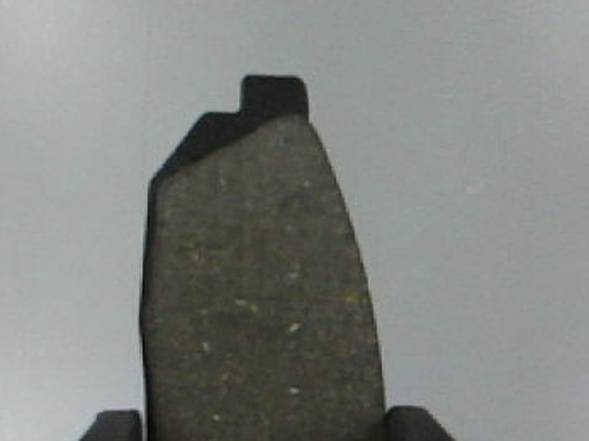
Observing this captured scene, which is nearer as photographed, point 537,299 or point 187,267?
point 187,267

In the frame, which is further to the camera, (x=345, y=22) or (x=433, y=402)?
(x=345, y=22)

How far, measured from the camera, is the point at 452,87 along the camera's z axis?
1193 millimetres

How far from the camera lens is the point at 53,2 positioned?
1272 millimetres

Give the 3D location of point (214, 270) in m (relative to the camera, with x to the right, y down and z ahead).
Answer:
(-0.011, 0.007, 0.120)

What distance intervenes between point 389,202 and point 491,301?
186 millimetres

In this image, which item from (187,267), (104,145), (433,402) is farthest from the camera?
(104,145)

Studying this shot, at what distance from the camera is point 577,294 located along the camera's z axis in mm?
1095

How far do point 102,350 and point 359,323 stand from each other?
1.030 meters

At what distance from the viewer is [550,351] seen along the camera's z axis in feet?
3.524

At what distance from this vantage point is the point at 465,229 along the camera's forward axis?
112.9 cm

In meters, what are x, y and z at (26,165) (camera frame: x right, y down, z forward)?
(-0.380, -0.078, 1.191)

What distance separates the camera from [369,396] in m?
0.115

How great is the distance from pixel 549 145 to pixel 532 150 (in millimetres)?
23

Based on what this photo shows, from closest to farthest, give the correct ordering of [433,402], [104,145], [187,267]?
[187,267] → [433,402] → [104,145]

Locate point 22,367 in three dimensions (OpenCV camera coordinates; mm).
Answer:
(-360, 195, 1100)

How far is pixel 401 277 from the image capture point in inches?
43.79

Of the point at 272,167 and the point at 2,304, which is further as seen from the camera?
the point at 2,304

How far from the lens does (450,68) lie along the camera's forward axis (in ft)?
3.946

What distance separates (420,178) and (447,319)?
0.197 meters

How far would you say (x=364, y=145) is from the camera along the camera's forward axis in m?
1.173

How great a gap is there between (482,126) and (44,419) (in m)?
0.705

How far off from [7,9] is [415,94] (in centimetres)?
61.9
